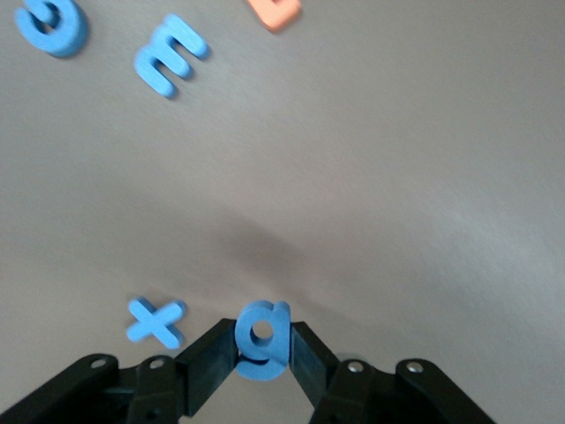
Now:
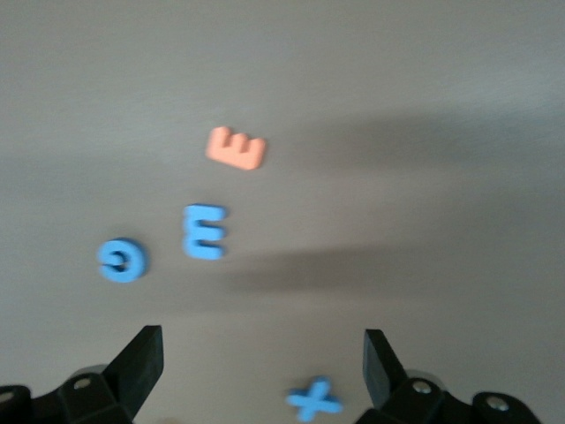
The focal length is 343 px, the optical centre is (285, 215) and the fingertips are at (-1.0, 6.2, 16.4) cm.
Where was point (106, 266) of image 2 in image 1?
[28, 12]
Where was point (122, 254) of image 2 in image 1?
[57, 13]
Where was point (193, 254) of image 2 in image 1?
[141, 72]
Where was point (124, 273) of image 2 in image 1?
[43, 36]
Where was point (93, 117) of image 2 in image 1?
out of view
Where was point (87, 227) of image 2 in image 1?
out of view
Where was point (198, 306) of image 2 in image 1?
[102, 133]
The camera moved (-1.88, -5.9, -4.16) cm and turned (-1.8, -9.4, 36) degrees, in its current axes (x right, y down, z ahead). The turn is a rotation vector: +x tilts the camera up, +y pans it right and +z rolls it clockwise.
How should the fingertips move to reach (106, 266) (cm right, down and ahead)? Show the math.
Match in image 1: (28, 12)
Lens distortion: small
With the camera's turn undone = (28, 12) rotated by (1.8, 9.4, -36) degrees = (40, 178)
Parallax in y = 178 - 266 = -88 px
Pixels from centre = 178 - 215 = -37 px
Depth = (focal length · move down - pixels from centre · move ahead) / parallax = (343 · (-5.9) - (-37) · (-4.16)) / (-88) = (-2023.7 - 153.92) / (-88) = -2177.62 / (-88) = 24.7 cm
Right of the camera = (x - centre x) · depth / focal length = (106 - 285) · 24.7 / 343 = -12.9 cm
Down from the camera = (y - centre y) · depth / focal length = (266 - 215) · 24.7 / 343 = 3.7 cm
Offset = (right, down, depth) - fingertips = (-12.9, 3.7, 24.7) - (-1.0, 6.2, 16.4) = (-11.9, -2.5, 8.3) cm
Between the fingers? no
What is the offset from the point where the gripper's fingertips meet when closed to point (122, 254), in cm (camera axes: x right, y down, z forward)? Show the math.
Match in image 1: (57, 13)
Lens distortion: small
With the camera's turn undone = (57, 13) rotated by (1.8, 9.4, -36) degrees = (58, 163)
Parallax in y = 163 - 254 = -91 px
Pixels from centre = 163 - 215 = -52 px
Depth = (focal length · move down - pixels from centre · move ahead) / parallax = (343 · (-5.9) - (-52) · (-4.16)) / (-91) = (-2023.7 - 216.32) / (-91) = -2240.02 / (-91) = 24.6 cm
Right of the camera = (x - centre x) · depth / focal length = (122 - 285) · 24.6 / 343 = -11.7 cm
Down from the camera = (y - centre y) · depth / focal length = (254 - 215) · 24.6 / 343 = 2.8 cm
Offset = (right, down, depth) - fingertips = (-11.7, 2.8, 24.6) - (-1.0, 6.2, 16.4) = (-10.7, -3.4, 8.2) cm
Between the fingers? no
